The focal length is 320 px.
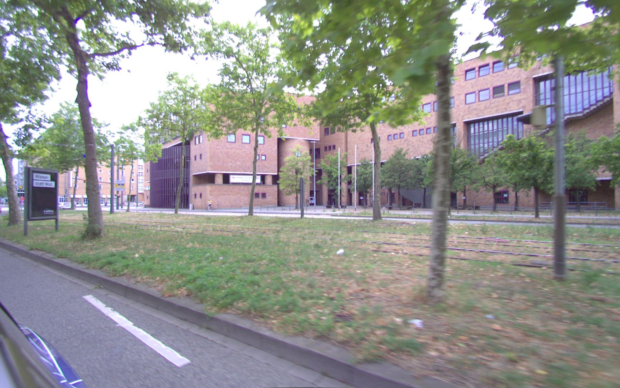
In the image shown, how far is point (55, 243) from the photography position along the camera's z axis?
371 inches

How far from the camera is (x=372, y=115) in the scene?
16.5ft

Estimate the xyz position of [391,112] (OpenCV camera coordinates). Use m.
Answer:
(1.27, -1.15, 4.73)

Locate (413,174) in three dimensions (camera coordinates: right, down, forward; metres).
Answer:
(14.83, -2.43, 44.31)

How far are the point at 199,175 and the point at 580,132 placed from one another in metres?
54.7

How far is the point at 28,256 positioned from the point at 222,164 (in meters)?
47.0

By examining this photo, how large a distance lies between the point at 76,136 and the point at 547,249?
186 ft

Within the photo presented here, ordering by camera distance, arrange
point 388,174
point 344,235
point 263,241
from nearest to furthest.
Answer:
point 263,241, point 344,235, point 388,174

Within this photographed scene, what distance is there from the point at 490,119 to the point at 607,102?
11.8m

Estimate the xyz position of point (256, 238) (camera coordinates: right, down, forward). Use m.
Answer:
(-1.61, 1.46, 10.63)

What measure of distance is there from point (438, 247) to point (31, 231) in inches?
614

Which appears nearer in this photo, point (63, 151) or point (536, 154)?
point (536, 154)

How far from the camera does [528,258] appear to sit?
6913 millimetres

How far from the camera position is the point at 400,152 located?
41.0 m

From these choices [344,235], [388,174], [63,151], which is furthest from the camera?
[63,151]

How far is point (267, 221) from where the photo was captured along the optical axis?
19.8 m

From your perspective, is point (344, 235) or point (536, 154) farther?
point (536, 154)

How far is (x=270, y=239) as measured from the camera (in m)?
11.0

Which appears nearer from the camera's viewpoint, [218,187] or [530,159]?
[530,159]

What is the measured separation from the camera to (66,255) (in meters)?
7.52

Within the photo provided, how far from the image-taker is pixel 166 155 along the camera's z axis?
205 feet

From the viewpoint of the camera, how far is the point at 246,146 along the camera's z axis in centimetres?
5609

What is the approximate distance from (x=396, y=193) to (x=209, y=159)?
3332 centimetres
